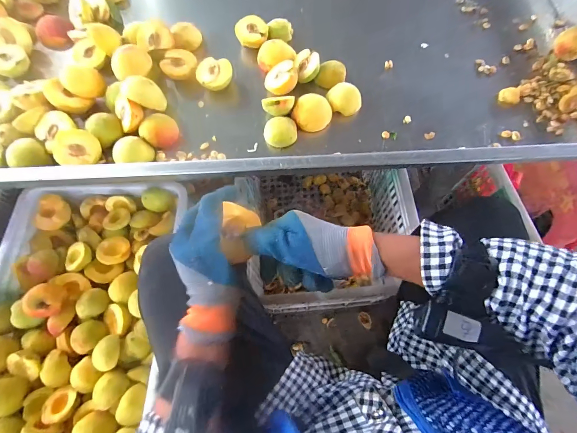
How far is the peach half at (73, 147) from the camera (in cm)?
47.0
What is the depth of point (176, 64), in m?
0.523
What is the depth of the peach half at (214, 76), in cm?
52.8
